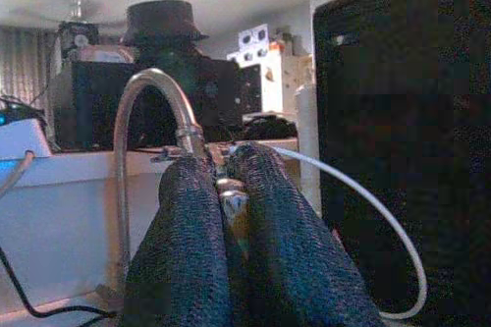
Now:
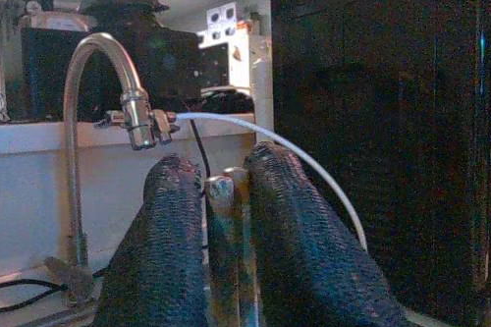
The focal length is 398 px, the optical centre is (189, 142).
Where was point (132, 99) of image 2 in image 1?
[187, 134]
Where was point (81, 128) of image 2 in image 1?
[131, 157]
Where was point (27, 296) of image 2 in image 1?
[77, 322]
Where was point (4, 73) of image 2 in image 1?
[53, 103]
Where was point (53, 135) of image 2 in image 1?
[103, 164]
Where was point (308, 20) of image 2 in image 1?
[350, 48]
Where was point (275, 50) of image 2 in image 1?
[319, 79]
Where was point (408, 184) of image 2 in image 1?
[461, 213]
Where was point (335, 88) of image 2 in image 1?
[380, 116]
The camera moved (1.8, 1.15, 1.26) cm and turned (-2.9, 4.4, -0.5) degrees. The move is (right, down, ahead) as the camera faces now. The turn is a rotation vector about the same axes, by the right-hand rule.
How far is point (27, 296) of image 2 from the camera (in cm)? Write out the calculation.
Same point in image 1: (77, 322)
Lens distortion: small
Corrected for the turn = (77, 322) rotated by (2.9, -4.4, 0.5) degrees = (45, 301)
Shift in x = 45 - 27 = 18 px
Pixels from centre = 45 - 189 = -144 px
Depth = (focal length · move right - pixels from centre · move ahead) / shift = (398 · 1.8 - (-144) · 1.26) / 18 = (716.4 - (-181.44)) / 18 = 897.84 / 18 = 49.9 cm
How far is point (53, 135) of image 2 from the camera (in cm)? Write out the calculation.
Same point in image 1: (103, 164)
Lens distortion: small
Corrected for the turn = (103, 164) rotated by (2.9, -4.4, 0.5) degrees = (70, 143)
Shift in x = 70 - 53 = 17 px
Pixels from centre = 70 - 189 = -119 px
Depth = (focal length · move right - pixels from centre · move ahead) / shift = (398 · 1.8 - (-119) · 1.26) / 17 = (716.4 - (-149.94)) / 17 = 866.34 / 17 = 51.0 cm
